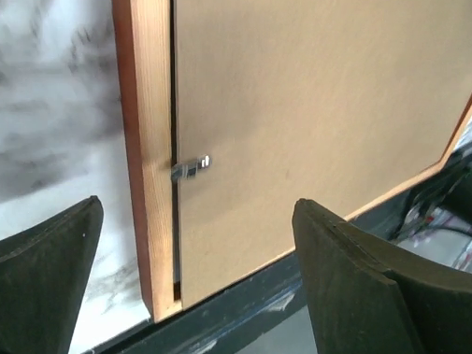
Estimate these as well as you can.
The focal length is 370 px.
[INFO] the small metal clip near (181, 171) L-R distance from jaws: 0.3 inches left
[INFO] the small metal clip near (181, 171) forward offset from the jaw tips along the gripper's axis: 0.9 inches
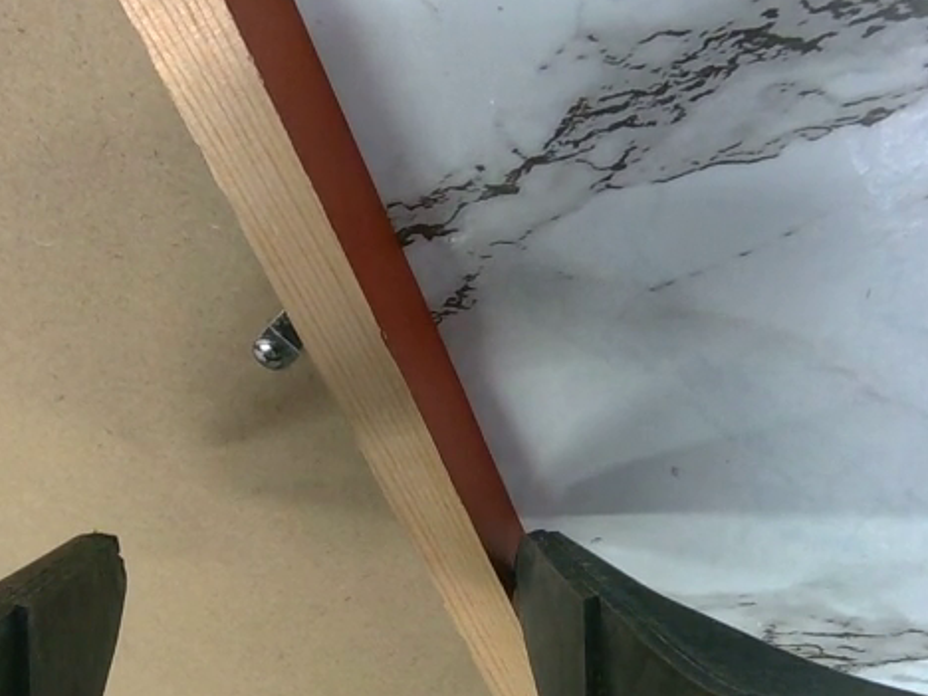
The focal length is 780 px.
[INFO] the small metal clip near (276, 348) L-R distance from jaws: 0.3 inches left
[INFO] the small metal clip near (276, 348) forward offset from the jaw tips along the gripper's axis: 1.0 inches
